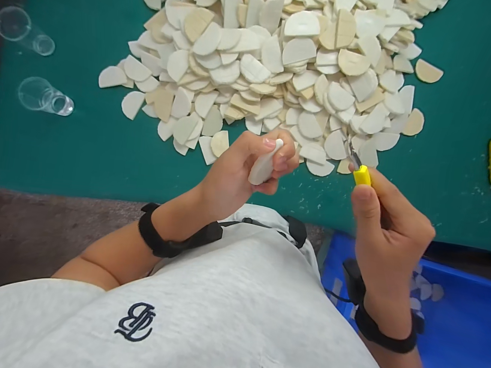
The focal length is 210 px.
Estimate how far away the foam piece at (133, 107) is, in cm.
50.9
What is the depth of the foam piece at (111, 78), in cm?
50.3
